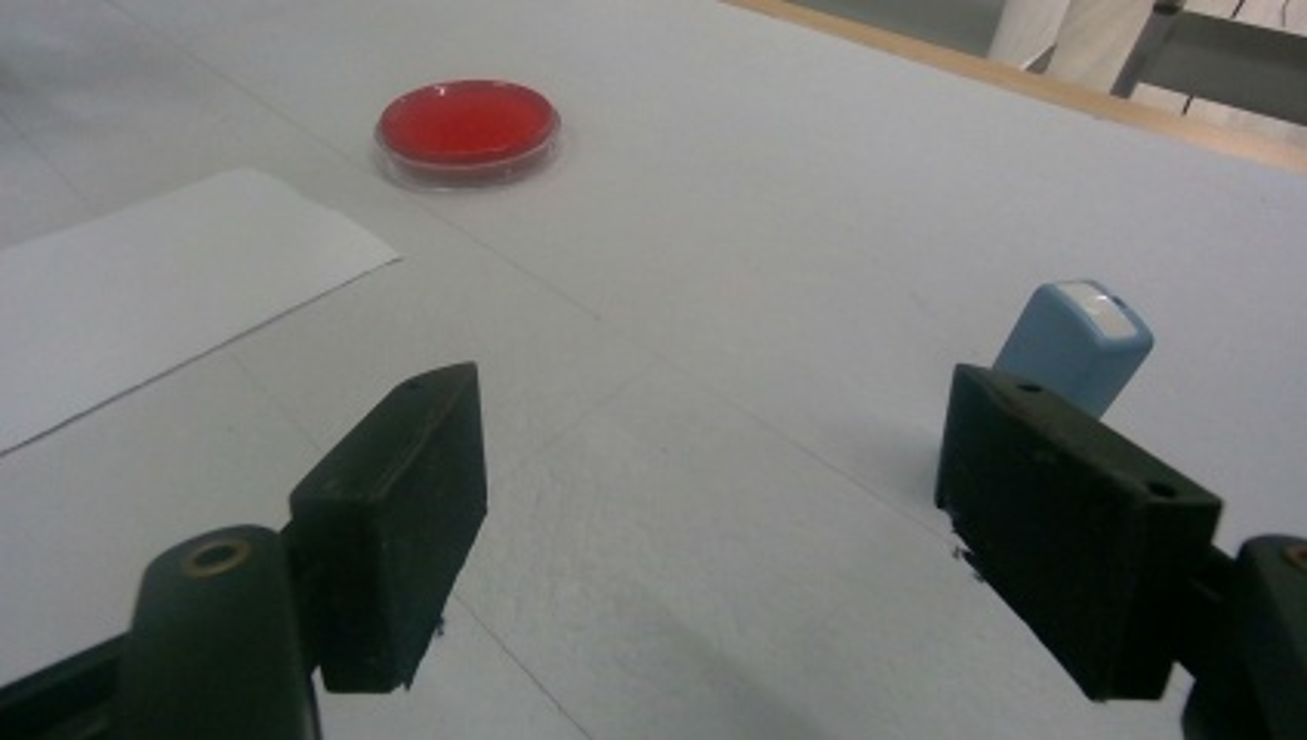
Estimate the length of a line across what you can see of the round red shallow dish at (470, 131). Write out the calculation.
Actual size: about 7.6 cm
Edge pixels: (377, 131), (556, 131)
Size in the image = 556 - 377 = 179 px
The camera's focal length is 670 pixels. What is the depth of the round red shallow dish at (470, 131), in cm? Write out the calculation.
Depth = focal length * actual size / size in the image = 670 * 7.6 / 179 = 28.4 cm
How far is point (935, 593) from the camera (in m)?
0.158
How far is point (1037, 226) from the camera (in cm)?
27.2
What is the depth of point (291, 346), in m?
0.210
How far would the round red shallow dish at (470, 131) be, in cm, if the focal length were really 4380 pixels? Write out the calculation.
Depth = focal length * actual size / size in the image = 4380 * 7.6 / 179 = 186.0 cm
